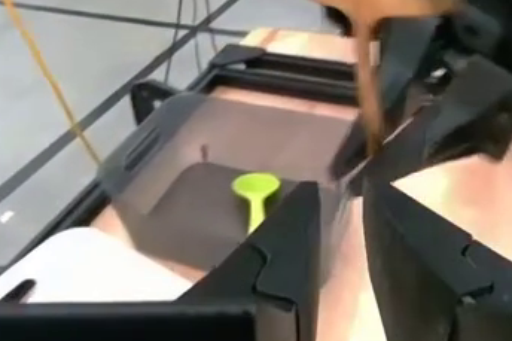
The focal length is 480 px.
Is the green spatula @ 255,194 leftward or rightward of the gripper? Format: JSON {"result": "left"}
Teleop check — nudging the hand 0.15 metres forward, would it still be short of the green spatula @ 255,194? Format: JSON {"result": true}
